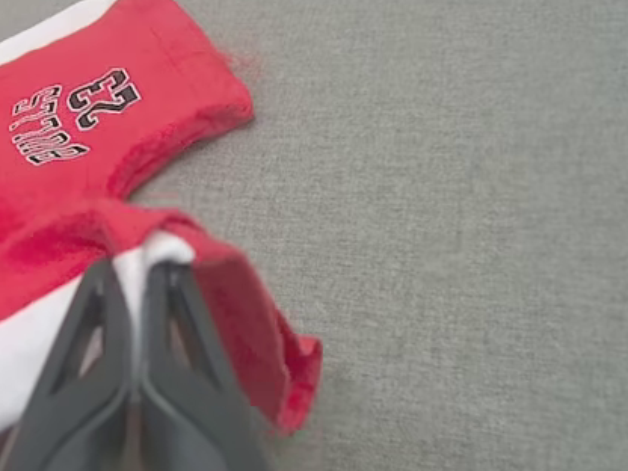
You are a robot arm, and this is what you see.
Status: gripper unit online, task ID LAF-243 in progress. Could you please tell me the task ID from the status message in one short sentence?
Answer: The task ID is LAF-243.
Identify whichever of the surface at (x=441, y=275) and the garment @ (x=68, y=130) lies farther from the camera. Tell me briefly.
Answer: the garment @ (x=68, y=130)
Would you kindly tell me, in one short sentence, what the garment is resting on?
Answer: The garment is lying on a grey, fabric-textured surface.
What depth does the camera see the surface at (x=364, y=189) at? Tell me briefly.
Answer: Maybe 11.0in.
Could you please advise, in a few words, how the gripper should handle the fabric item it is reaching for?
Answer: Pinch the edge gently, lift slowly
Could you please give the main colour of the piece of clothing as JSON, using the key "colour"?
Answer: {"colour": "red"}
